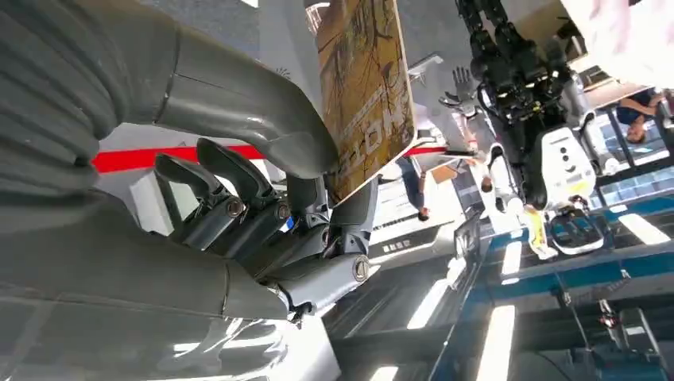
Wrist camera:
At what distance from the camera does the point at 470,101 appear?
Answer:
1.81 m
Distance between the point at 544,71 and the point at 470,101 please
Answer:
0.45 m
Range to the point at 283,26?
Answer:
1.30 m
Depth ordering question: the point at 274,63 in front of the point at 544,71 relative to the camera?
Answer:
Yes
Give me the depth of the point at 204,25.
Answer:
1.64 m
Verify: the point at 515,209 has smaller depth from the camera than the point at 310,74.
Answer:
No
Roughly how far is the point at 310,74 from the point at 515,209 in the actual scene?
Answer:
1.25 m
